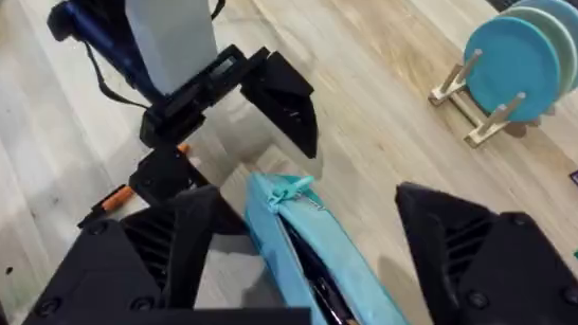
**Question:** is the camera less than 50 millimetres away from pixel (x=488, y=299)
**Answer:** No.

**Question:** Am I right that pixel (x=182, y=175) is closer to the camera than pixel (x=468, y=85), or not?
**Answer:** Yes.

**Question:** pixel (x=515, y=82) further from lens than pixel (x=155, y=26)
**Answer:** Yes.

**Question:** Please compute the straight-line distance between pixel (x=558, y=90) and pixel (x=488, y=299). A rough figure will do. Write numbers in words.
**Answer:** Three hundred fifty-four millimetres.

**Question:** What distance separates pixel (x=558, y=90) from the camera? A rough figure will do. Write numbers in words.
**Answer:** Three hundred sixty-nine millimetres.

